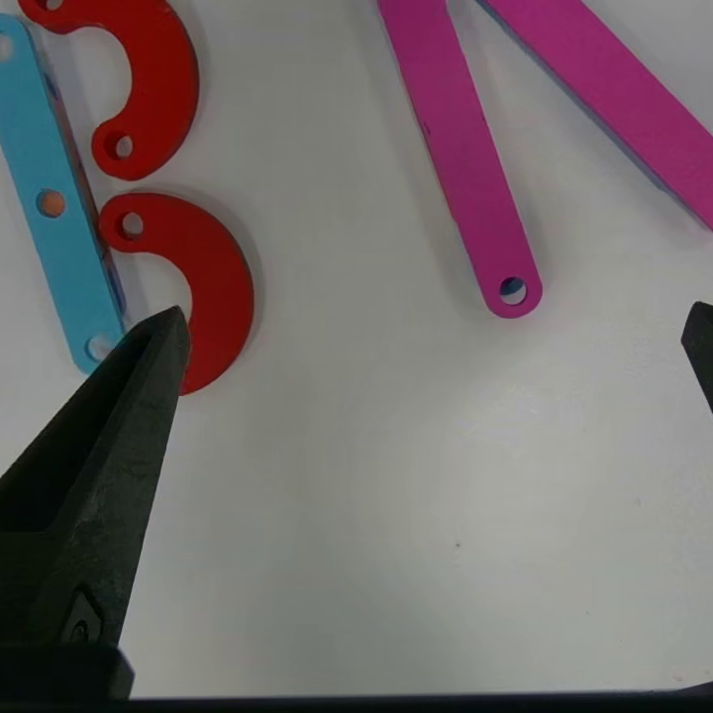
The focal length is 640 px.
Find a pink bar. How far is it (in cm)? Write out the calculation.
Location: (424, 43)
Edges: (434, 163), (494, 143)
Size in the image = √((494 - 434)² + (163 - 143)²) = 63 px
Physical size ≈ 2.0 cm
Depth = focal length × physical size / size in the image = 640 × 2.0 / 63 = 20.3 cm
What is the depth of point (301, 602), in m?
0.25
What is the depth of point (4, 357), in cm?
23.4
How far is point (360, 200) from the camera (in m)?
0.22
